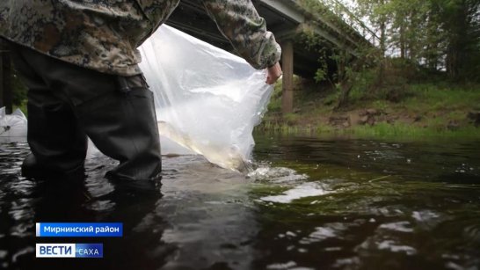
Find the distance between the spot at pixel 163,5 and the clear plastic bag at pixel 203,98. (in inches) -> Roughly 25.5 inches.
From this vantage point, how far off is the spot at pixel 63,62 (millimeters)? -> Roughly 1531 millimeters.
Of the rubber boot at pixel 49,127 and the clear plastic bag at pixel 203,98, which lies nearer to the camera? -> The rubber boot.
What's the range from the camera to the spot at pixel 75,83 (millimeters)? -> Roughly 1520 millimeters.
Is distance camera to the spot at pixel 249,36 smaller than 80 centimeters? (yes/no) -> No.
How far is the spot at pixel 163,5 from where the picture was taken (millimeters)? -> Roughly 1629 millimeters.
